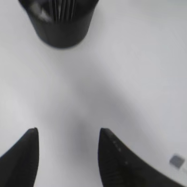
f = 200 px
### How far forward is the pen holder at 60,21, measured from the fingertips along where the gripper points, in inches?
~4.7 inches

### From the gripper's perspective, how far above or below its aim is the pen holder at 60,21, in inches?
up 2.5 inches

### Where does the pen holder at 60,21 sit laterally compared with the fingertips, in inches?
left 0.3 inches

